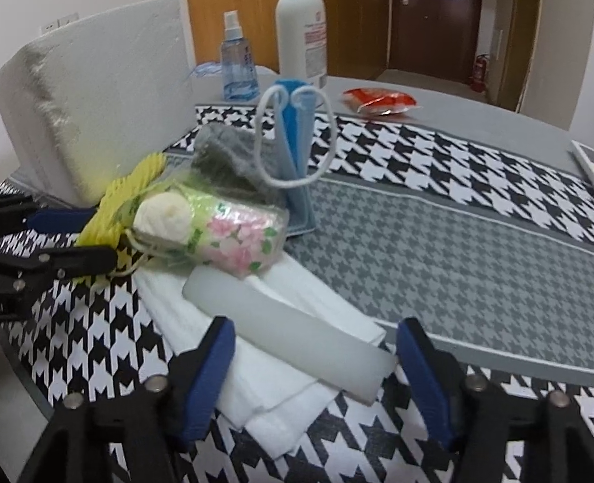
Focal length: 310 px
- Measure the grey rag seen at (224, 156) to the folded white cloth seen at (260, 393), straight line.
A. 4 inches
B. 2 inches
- A
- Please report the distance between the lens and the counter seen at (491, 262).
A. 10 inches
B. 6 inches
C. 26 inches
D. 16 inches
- B
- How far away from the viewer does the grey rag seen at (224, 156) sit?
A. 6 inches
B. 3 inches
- A
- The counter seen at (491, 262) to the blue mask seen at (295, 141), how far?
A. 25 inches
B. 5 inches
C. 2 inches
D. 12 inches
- B
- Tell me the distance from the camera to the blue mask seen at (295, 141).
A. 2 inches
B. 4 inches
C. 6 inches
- C
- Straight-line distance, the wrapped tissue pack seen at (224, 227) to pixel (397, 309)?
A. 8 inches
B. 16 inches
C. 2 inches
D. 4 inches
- D
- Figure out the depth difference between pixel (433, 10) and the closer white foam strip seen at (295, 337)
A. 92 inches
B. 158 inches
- A
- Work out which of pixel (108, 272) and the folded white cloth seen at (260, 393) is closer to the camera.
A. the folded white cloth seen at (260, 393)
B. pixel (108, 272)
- A
